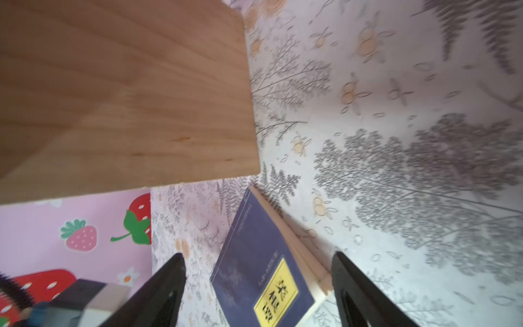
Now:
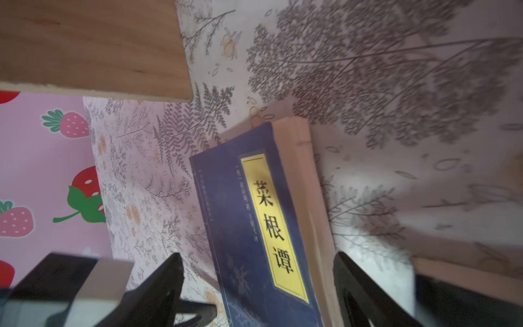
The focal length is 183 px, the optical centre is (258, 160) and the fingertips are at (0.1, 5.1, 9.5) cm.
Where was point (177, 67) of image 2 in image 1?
[252, 150]
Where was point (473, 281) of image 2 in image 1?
out of view
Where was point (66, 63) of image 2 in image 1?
[190, 165]
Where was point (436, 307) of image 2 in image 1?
out of view
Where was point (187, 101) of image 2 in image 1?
[255, 174]
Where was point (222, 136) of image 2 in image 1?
[284, 211]
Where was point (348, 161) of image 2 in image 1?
[408, 269]
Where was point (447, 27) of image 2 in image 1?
[497, 195]
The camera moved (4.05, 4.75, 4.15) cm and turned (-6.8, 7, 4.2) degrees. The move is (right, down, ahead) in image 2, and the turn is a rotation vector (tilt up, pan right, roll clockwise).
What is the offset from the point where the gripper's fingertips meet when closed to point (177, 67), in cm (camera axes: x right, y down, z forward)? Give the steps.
In image 1: (252, 150)
Lens distortion: small, but non-square pixels can throw off triangulation
Depth ≈ 17.7 cm
Right of the camera ≈ -7.8 cm
Down from the camera ≈ -8.3 cm
Offset = (right, down, depth) − fingertips = (-7.8, -8.3, 17.7) − (0.1, 5.1, 9.5) = (-7.9, -13.4, 8.2) cm
Would closing now pinch that exact spot? no
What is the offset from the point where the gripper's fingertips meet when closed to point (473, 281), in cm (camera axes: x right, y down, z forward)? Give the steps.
In image 1: out of view, so can't triangulate
Depth ≈ 7.7 cm
Right of the camera ≈ 9.0 cm
Down from the camera ≈ 4.7 cm
Offset = (right, down, depth) − fingertips = (9.0, 4.7, 7.7) − (0.1, 5.1, 9.5) = (8.9, -0.4, -1.8) cm
Would closing now pinch that exact spot? no
